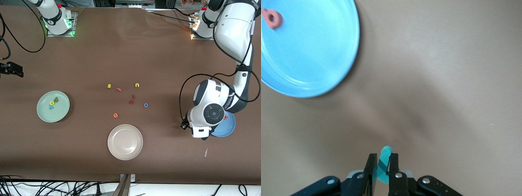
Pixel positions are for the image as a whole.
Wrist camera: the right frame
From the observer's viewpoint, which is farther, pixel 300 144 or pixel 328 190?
pixel 300 144

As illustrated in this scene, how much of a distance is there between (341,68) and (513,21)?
0.249m

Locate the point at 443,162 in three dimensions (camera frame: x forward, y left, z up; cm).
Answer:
(26.6, -8.6, -10.6)

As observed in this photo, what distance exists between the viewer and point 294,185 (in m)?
0.318

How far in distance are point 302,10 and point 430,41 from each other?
0.202m

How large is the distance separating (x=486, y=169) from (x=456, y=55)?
18.8 centimetres

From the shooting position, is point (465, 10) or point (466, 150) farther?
point (466, 150)

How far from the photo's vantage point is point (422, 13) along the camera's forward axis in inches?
9.24

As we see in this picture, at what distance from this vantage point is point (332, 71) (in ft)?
0.844

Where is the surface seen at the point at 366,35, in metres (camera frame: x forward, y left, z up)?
(0.252, 0.039, 0.095)

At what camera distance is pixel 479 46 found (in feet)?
0.754

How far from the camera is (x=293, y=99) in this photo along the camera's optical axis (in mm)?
287

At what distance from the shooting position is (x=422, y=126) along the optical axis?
0.859 ft

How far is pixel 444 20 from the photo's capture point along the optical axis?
0.232m

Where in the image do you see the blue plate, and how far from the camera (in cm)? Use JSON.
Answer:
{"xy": [320, 61], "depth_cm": 26.4}

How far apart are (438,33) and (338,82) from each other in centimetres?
16.3

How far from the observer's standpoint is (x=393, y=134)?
272mm
